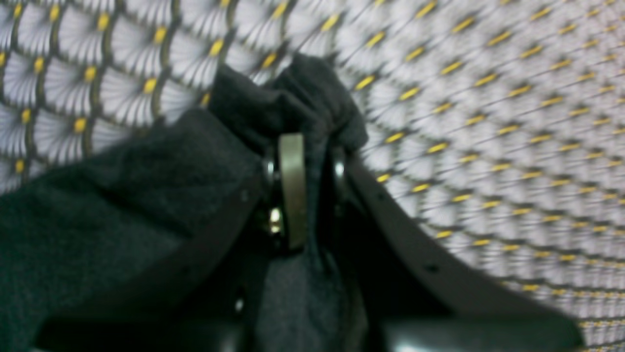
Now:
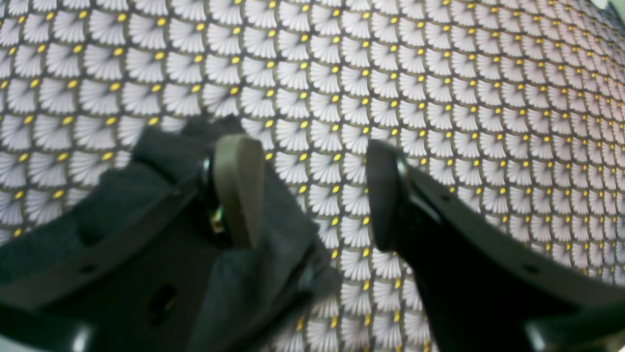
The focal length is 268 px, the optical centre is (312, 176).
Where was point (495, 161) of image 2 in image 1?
[602, 192]
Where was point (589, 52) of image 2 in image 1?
out of view
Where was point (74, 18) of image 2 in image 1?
out of view
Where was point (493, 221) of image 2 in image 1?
[580, 263]
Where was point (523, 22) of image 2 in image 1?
out of view
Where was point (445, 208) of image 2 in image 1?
on the gripper
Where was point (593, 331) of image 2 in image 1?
on the gripper
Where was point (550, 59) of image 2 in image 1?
out of view
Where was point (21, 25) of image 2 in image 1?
out of view
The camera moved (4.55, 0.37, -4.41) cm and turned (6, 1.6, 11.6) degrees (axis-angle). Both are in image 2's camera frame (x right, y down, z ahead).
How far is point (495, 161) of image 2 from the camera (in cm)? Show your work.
Match in image 1: (602, 192)
Lens distortion: small
Without the rotation = (602, 192) rotated by (-6, -1.6, -11.6) degrees = (587, 163)
Disparity in x = 587 − 495 = 92 px
Pixels from centre = 587 − 312 = 275 px
Depth = (focal length × move right − pixels from centre × move ahead) / disparity = (268 × 4.55 − 275 × (-4.41)) / 92 = (1219.4 − (-1212.75)) / 92 = 2432.15 / 92 = 26.4 cm
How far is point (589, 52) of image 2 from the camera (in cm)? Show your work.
Match in image 1: out of view, so can't triangulate
Estimated depth ≈ 29.8 cm
